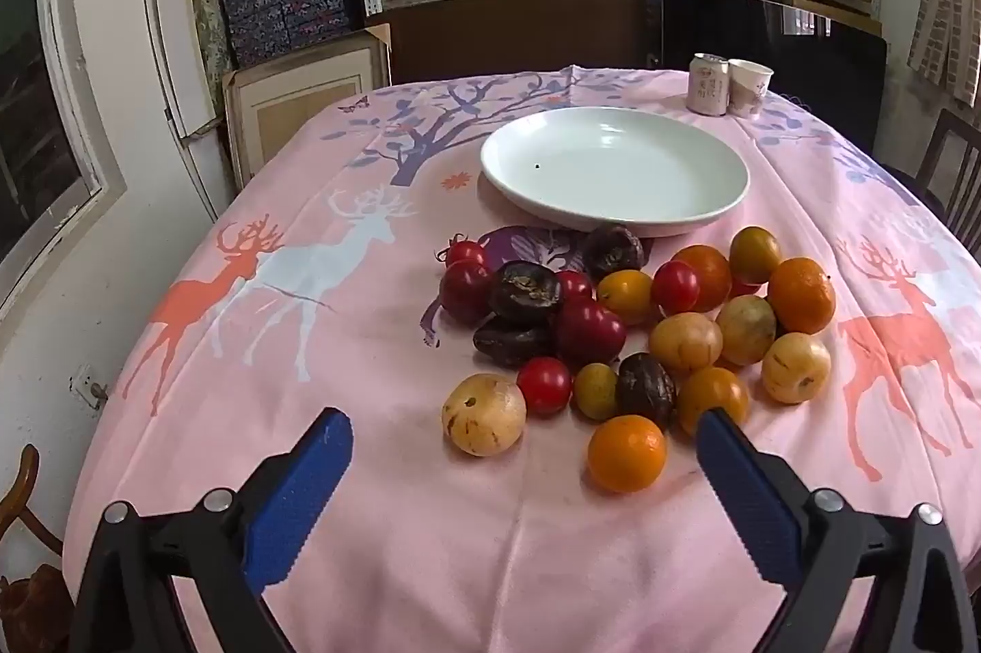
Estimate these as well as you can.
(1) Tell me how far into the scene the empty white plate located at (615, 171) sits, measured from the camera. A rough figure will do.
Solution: Roughly 40 centimeters from the viewpoint.
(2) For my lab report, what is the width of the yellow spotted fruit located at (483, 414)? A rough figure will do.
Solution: Just about 4 centimeters.
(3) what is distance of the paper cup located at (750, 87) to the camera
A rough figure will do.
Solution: Maybe 51 centimeters.
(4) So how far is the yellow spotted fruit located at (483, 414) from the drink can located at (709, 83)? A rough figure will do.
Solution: That's roughly 58 centimeters.
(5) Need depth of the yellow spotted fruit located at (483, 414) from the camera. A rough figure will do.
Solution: Approximately 19 centimeters.
